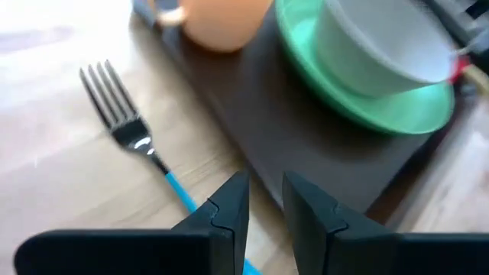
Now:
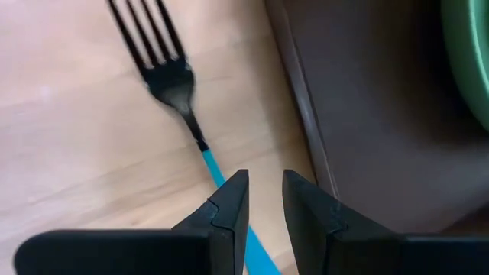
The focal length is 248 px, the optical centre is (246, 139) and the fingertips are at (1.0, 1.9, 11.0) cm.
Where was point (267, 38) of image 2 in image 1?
[195, 99]
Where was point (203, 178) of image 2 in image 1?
[170, 200]
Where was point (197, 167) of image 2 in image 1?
[163, 192]
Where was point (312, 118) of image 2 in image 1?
[242, 138]
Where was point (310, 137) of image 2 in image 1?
[245, 152]
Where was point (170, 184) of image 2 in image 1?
[143, 210]
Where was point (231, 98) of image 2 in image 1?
[179, 140]
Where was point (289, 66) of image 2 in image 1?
[215, 107]
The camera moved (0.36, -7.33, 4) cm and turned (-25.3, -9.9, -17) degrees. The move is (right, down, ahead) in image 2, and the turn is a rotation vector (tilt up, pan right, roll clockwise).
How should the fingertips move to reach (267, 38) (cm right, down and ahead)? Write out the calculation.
Same point in image 1: (195, 99)
Lens distortion: small
Corrected for the turn = (195, 99) rotated by (25.3, 9.9, 17) degrees = (268, -38)
Shift in y = -38 - 38 = -76 px
Pixels from centre = -38 - 139 = -177 px
Depth = (focal length * move down - pixels from centre * move ahead) / shift = (248 * (-7.33) - (-177) * 4) / (-76) = (-1817.84 - (-708)) / (-76) = -1109.84 / (-76) = 14.6 cm
Right of the camera = (x - centre x) * depth / focal length = (267 - 246) * 14.6 / 248 = 1.2 cm
Down from the camera = (y - centre y) * depth / focal length = (38 - 139) * 14.6 / 248 = -5.9 cm
Offset = (right, down, depth) - fingertips = (1.2, -5.9, 14.6) - (1.0, 1.9, 11.0) = (0.2, -7.8, 3.6) cm
Between the fingers? no
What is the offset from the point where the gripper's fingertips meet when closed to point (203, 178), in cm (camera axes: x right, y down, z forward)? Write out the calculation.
Same point in image 1: (170, 200)
Lens distortion: small
Corrected for the turn = (170, 200) rotated by (25.3, 9.9, 17) degrees = (217, 72)
Shift in y = 72 - 178 = -106 px
Pixels from centre = 72 - 139 = -67 px
Depth = (focal length * move down - pixels from centre * move ahead) / shift = (248 * (-7.33) - (-67) * 4) / (-106) = (-1817.84 - (-268)) / (-106) = -1549.84 / (-106) = 14.6 cm
Right of the camera = (x - centre x) * depth / focal length = (203 - 246) * 14.6 / 248 = -2.5 cm
Down from the camera = (y - centre y) * depth / focal length = (178 - 139) * 14.6 / 248 = 2.3 cm
Offset = (right, down, depth) - fingertips = (-2.5, 2.3, 14.6) - (1.0, 1.9, 11.0) = (-3.5, 0.4, 3.6) cm
Between the fingers? no
